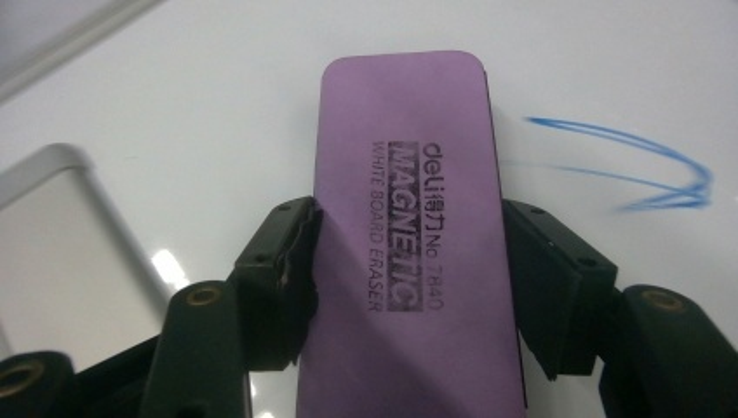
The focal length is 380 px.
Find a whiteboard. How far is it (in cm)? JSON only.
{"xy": [185, 100], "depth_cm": 15.7}
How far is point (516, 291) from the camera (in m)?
0.084
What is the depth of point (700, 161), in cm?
12.7
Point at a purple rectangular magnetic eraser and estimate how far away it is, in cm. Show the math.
Pixel: (411, 354)
Edges: (321, 235), (502, 235)
Size in the image = 502 - 321 = 181 px
Real size ≈ 4.1 cm
Depth = focal length × real size / size in the image = 380 × 4.1 / 181 = 8.6 cm
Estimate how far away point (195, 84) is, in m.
0.160
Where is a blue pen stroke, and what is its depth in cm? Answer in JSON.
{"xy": [690, 195], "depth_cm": 12.3}
